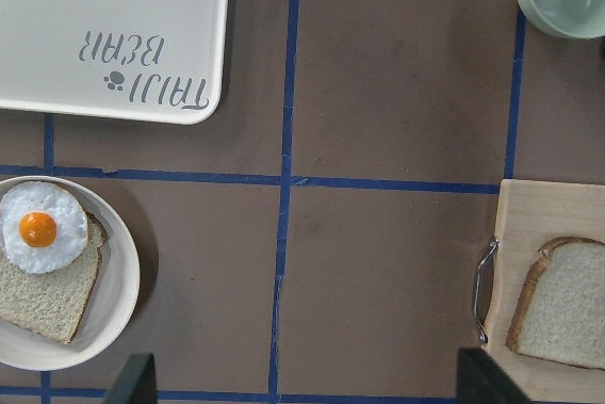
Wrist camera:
Depth-wise, along the approach, the dark brown crust seen at (542, 263) lies in front of the fingers by 34.6 centimeters.
The side offset from the fingertips to the dark brown crust seen at (542, 263) works out to 27.2 centimeters to the right.
To be level with the orange yolk, the gripper must still advance 31.4 centimeters.
With respect to the gripper tips, the lateral displacement of the orange yolk is 23.2 centimeters to the left.
